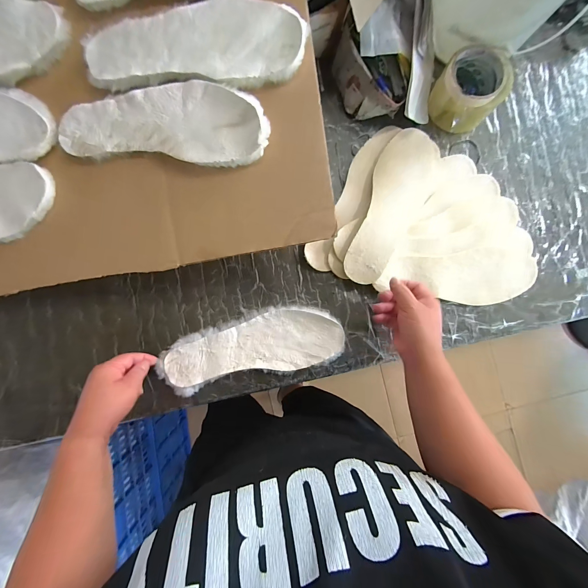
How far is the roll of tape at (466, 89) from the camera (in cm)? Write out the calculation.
Edges: (499, 49), (443, 131)
Real span ≈ 15.9 cm
Apparent span = sqrt((499 - 443)^2 + (131 - 49)^2) = 99 px
Focal length ≈ 280 px
Distance = focal length * real span / apparent span = 280 * 15.9 / 99 = 45.0 cm
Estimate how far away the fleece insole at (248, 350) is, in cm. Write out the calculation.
Edges: (154, 369), (341, 324)
Real span ≈ 30.6 cm
Apparent span = sqrt((341 - 154)^2 + (369 - 324)^2) = 192 px
Distance = focal length * real span / apparent span = 280 * 30.6 / 192 = 44.6 cm
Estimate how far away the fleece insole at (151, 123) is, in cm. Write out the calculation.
Edges: (62, 116), (269, 130)
Real span ≈ 26.6 cm
Apparent span = sqrt((269 - 62)^2 + (130 - 116)^2) = 207 px
Distance = focal length * real span / apparent span = 280 * 26.6 / 207 = 36.0 cm
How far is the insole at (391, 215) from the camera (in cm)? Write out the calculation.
Edges: (422, 131), (361, 284)
Real span ≈ 26.9 cm
Apparent span = sqrt((422 - 361)^2 + (284 - 131)^2) = 165 px
Distance = focal length * real span / apparent span = 280 * 26.9 / 165 = 45.6 cm
